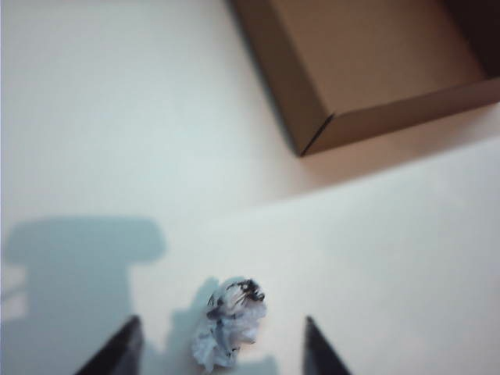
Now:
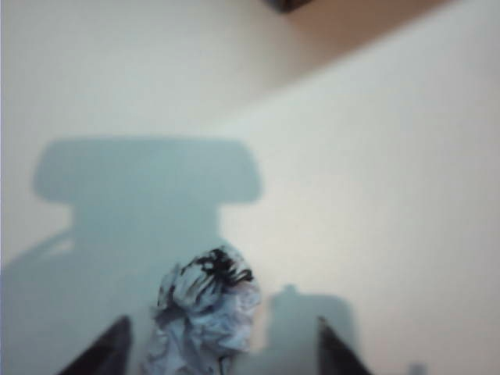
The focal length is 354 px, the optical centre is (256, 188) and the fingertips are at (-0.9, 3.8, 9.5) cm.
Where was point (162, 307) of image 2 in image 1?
[214, 306]
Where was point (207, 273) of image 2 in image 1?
[243, 290]
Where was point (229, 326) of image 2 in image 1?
[249, 324]
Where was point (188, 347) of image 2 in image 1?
[218, 337]
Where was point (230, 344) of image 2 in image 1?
[248, 335]
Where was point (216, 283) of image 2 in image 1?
[244, 298]
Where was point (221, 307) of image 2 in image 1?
[243, 314]
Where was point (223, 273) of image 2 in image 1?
[250, 293]
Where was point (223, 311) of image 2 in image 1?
[245, 316]
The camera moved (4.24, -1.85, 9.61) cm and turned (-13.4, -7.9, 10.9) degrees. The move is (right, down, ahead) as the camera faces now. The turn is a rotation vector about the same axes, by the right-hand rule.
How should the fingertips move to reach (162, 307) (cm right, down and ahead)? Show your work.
In image 1: (214, 306)
Lens distortion: small
Without the rotation = (214, 306) rotated by (13.4, 7.9, -10.9) degrees = (278, 220)
Parallax in x = 278 - 162 = 116 px
Pixels from centre = 278 - 256 = 22 px
Depth = (focal length × move right - pixels from centre × move ahead) / parallax = (354 × 4.24 - 22 × 9.61) / 116 = (1500.96 - 211.42) / 116 = 1289.54 / 116 = 11.1 cm
Right of the camera = (x - centre x) × depth / focal length = (162 - 256) × 11.1 / 354 = -2.9 cm
Down from the camera = (y - centre y) × depth / focal length = (307 - 188) × 11.1 / 354 = 3.7 cm
Offset = (right, down, depth) - fingertips = (-2.9, 3.7, 11.1) - (-0.9, 3.8, 9.5) = (-2.0, -0.1, 1.6) cm
Would closing now pinch that exact spot? maybe
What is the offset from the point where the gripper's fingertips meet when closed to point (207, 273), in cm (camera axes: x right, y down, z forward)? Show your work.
In image 1: (243, 290)
Lens distortion: small
Without the rotation = (243, 290) rotated by (13.4, 7.9, -10.9) degrees = (303, 201)
Parallax in x = 303 - 207 = 96 px
Pixels from centre = 303 - 256 = 47 px
Depth = (focal length × move right - pixels from centre × move ahead) / parallax = (354 × 4.24 - 47 × 9.61) / 96 = (1500.96 - 451.67) / 96 = 1049.29 / 96 = 10.9 cm
Right of the camera = (x - centre x) × depth / focal length = (207 - 256) × 10.9 / 354 = -1.5 cm
Down from the camera = (y - centre y) × depth / focal length = (273 - 188) × 10.9 / 354 = 2.6 cm
Offset = (right, down, depth) - fingertips = (-1.5, 2.6, 10.9) - (-0.9, 3.8, 9.5) = (-0.6, -1.2, 1.4) cm
Would closing now pinch that exact spot? no
